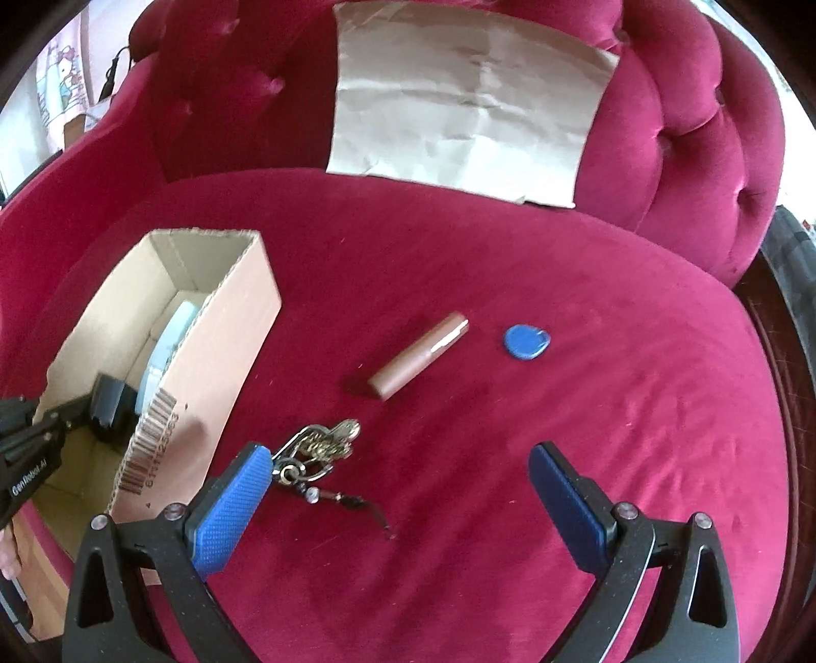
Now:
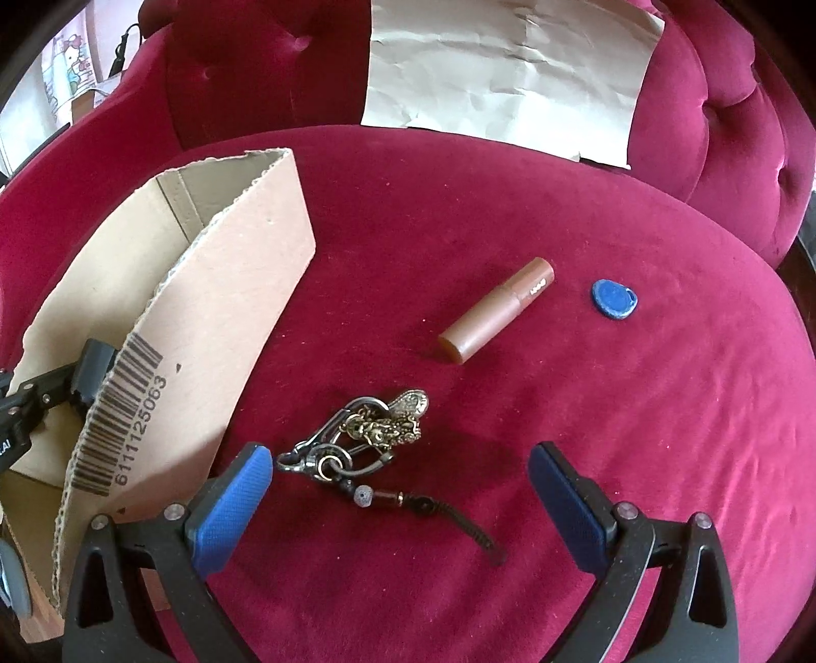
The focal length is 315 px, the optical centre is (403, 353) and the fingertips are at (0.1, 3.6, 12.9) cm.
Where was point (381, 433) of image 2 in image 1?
[323, 451]
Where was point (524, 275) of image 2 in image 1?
[438, 329]
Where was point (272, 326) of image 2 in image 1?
[246, 372]
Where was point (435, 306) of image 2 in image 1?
[369, 354]
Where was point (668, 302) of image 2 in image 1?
[584, 339]
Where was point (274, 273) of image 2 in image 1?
[248, 333]
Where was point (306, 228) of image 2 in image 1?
[272, 292]
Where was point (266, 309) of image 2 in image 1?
[243, 360]
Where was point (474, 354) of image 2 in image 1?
[395, 393]
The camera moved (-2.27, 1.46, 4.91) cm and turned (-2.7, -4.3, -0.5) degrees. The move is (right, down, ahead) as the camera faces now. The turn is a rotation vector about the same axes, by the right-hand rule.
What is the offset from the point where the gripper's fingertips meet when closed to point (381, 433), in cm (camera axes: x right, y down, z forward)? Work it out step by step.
Match in image 1: (323, 451)
Lens distortion: too large to triangulate
Depth by eye ≈ 11.6 cm
Right of the camera = (x - centre x) · depth / focal length = (381 - 403) · 11.6 / 315 = -0.8 cm
Down from the camera = (y - centre y) · depth / focal length = (433 - 353) · 11.6 / 315 = 2.9 cm
From the fingertips = (right, down, depth) - fingertips = (-0.8, 2.9, 11.6) - (0.1, 3.6, 12.9) = (-0.9, -0.7, -1.3) cm
Between the fingers? yes
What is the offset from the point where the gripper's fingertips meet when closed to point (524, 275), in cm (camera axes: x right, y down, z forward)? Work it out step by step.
Match in image 1: (438, 329)
Lens distortion: too large to triangulate
Depth by eye ≈ 14.5 cm
Right of the camera ≈ 6.0 cm
Down from the camera ≈ -3.9 cm
From the fingertips = (right, down, depth) - fingertips = (6.0, -3.9, 14.5) - (0.1, 3.6, 12.9) = (5.9, -7.5, 1.6) cm
Between the fingers? no
